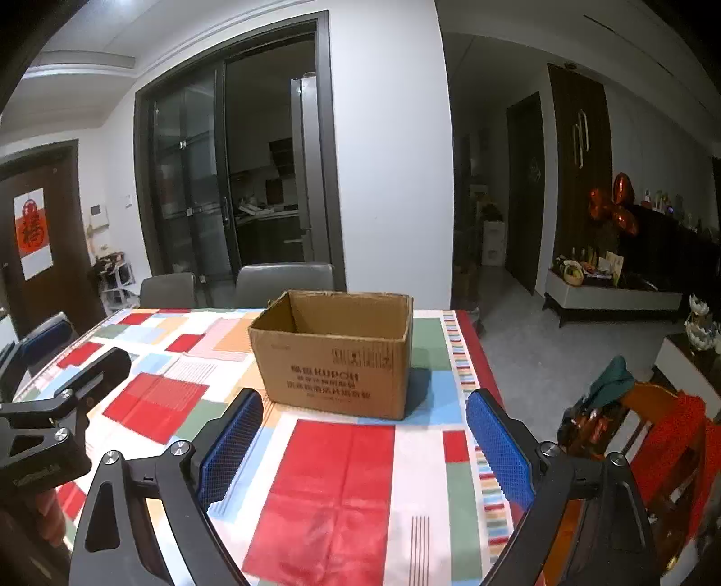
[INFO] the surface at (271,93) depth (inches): 99
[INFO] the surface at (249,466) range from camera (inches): 13
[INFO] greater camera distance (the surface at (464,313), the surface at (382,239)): surface at (382,239)
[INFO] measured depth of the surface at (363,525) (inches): 10
